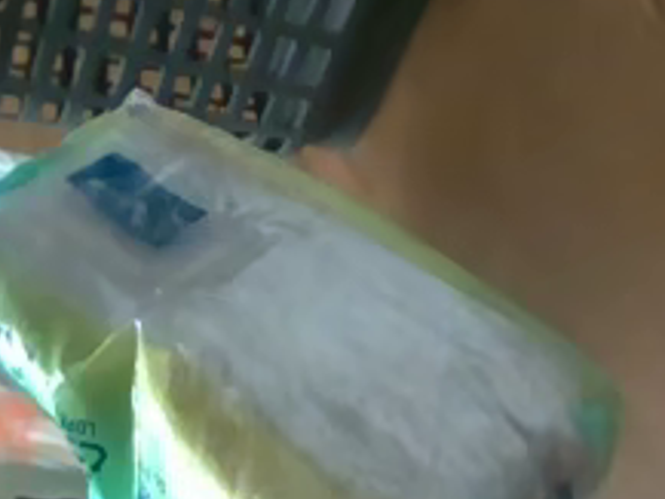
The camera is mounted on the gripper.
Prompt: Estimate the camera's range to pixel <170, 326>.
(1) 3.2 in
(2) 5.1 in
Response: 1

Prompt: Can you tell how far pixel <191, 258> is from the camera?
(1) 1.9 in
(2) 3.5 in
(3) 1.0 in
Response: 2

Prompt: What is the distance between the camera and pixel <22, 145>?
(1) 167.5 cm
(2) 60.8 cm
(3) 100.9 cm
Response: 3

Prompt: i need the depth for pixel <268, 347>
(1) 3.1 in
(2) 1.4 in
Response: 1

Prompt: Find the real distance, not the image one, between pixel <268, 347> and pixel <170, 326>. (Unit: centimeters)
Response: 0.9 cm

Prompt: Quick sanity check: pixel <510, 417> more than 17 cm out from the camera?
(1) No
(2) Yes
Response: 1

